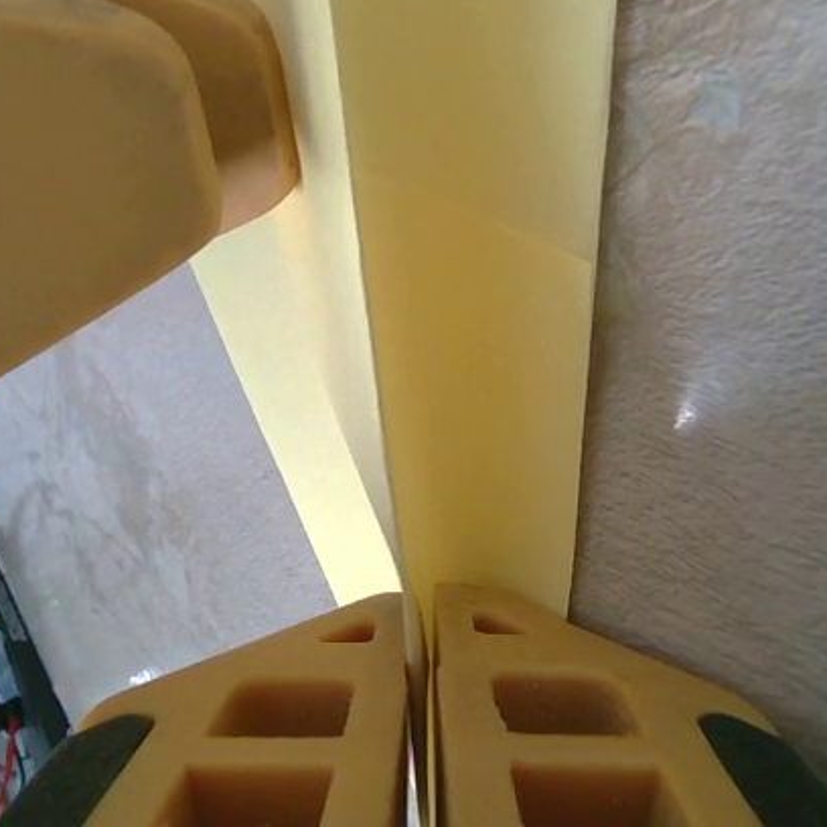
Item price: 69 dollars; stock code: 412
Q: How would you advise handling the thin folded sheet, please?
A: Grip it gently to avoid creasing.
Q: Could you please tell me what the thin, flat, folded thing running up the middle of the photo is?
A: It looks like a folded sheet of yellow paper or thin card.
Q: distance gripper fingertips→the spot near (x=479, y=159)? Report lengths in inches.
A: 2.2 in
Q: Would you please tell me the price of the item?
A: The item's price is 69 dollars.
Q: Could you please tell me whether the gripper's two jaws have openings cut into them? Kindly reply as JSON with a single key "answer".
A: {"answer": "yes"}
